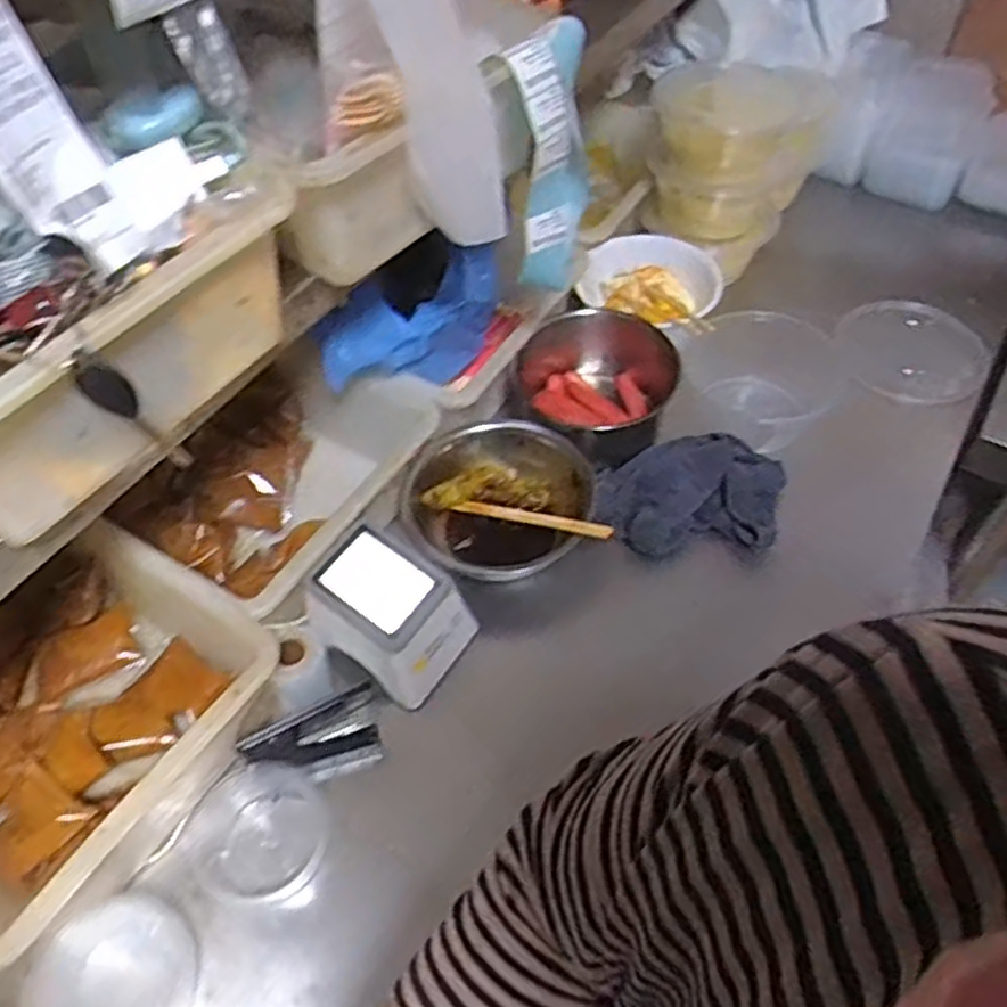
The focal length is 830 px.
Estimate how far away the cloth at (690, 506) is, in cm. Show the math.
Opposite edges: (595, 494), (784, 487)
Physical size ≈ 19.2 cm
Size in pixels = √((784 − 595)² + (494 − 487)²) = 189 px
Depth = focal length × physical size ÷ size in pixels = 830 × 19.2 ÷ 189 = 84.3 cm
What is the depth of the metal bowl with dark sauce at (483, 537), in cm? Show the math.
Opposite edges: (398, 497), (594, 497)
Physical size ≈ 19.5 cm
Size in pixels = 594 − 398 = 196 px
Depth = focal length × physical size ÷ size in pixels = 830 × 19.5 ÷ 196 = 82.6 cm
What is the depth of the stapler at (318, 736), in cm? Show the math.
Opposite edges: (241, 756), (375, 696)
Physical size ≈ 12.3 cm
Size in pixels = √((375 − 241)² + (756 − 696)²) = 147 px
Depth = focal length × physical size ÷ size in pixels = 830 × 12.3 ÷ 147 = 69.4 cm
